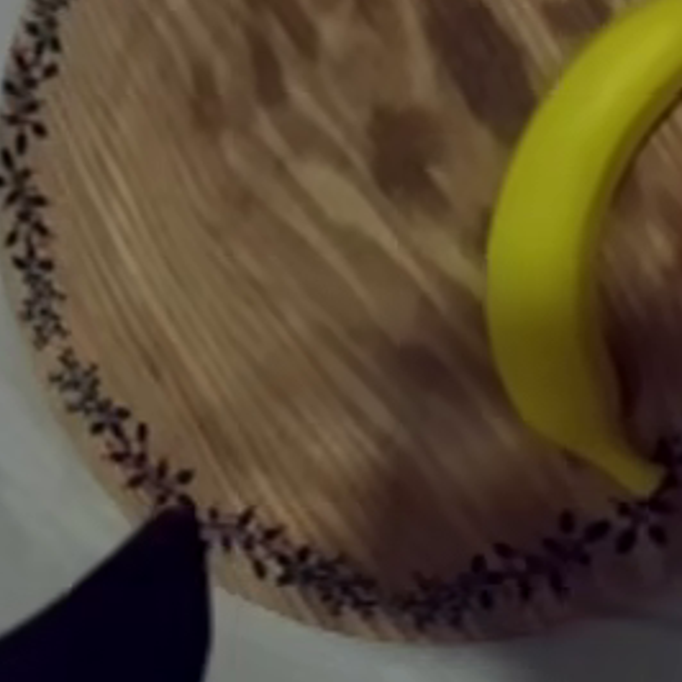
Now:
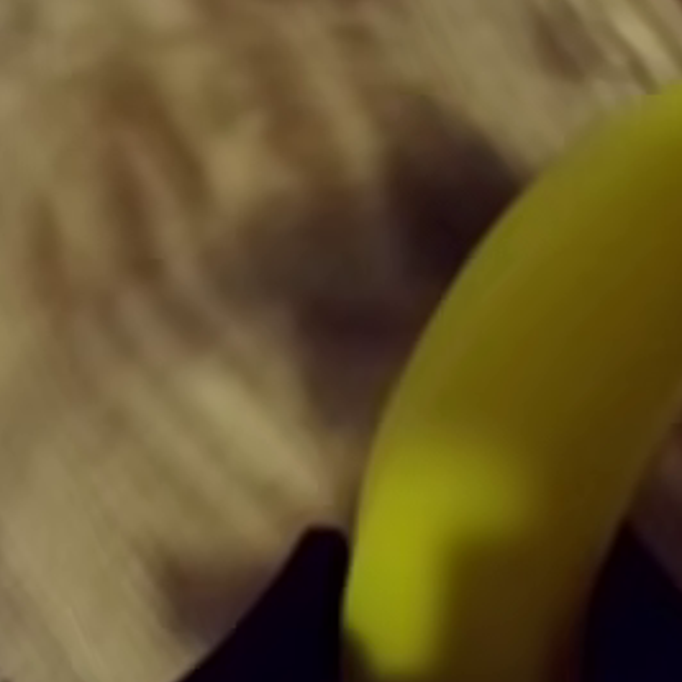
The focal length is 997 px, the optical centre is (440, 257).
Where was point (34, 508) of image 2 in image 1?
[180, 276]
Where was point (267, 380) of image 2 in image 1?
[353, 157]
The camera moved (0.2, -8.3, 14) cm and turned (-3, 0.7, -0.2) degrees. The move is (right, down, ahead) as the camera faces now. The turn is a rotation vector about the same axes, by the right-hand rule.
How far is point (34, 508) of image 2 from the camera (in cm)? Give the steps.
Match in image 1: (180, 276)
Lens distortion: too large to triangulate
Estimated depth ≈ 25.4 cm
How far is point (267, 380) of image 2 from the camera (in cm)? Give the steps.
Match in image 1: (353, 157)
Lens distortion: small
Corrected for the turn = (353, 157) rotated by (3, -0.7, 0.2) degrees = (341, 103)
Shift in y = 103 - 380 = -277 px
Pixels from centre = 103 - 257 = -154 px
Depth = (focal length · move down - pixels from centre · move ahead) / shift = (997 · (-8.3) - (-154) · 14) / (-277) = (-8275.1 - (-2156)) / (-277) = -6119.1 / (-277) = 22.1 cm
